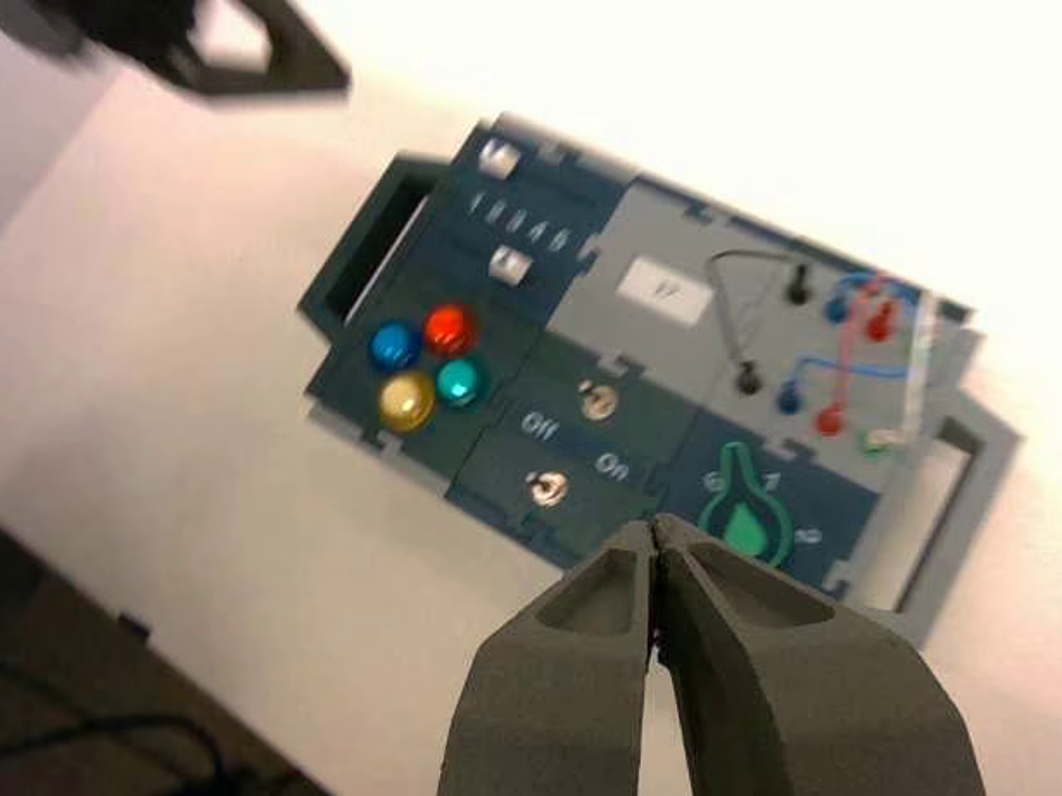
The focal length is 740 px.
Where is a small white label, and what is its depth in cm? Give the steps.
Position in the image: (658, 285)
Edge pixels: (627, 272), (703, 309)
Span in the image = √((703 - 627)² + (309 - 272)²) = 85 px
Physical span ≈ 4.7 cm
Depth = focal length · physical span / span in the image = 740 · 4.7 / 85 = 40.9 cm
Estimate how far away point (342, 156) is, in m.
0.565
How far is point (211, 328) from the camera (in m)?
0.546
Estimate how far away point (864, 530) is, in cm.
35.0
